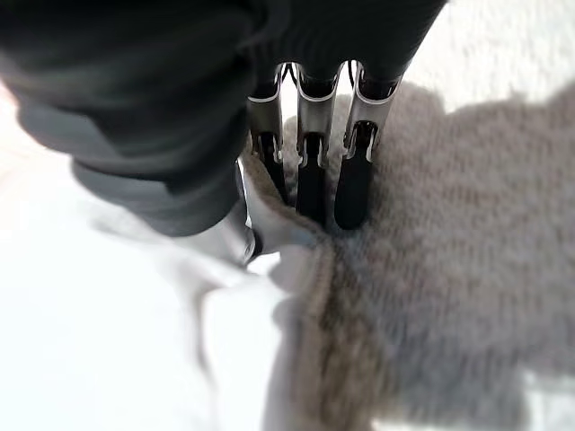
What depth does the camera see the point at 328,21 at? (Unit: m)
=> 0.061 meters
camera to the point at 412,233 distance pls
(Unit: m)
=> 0.115 meters
I'd like the distance from the camera to the point at 460,197. (Unit: m)
=> 0.113 meters
how far away is the point at 550,347 from the camera in this shot
(Unit: m)
=> 0.084 meters
If I'm looking through this camera, how far away is the point at 285,364? (Unit: m)
=> 0.102 meters
how far away is the point at 561,233 from the camera in this shot
(Unit: m)
=> 0.095 meters
How far from the camera would you say the point at 421,411 is? (Unit: m)
=> 0.091 meters
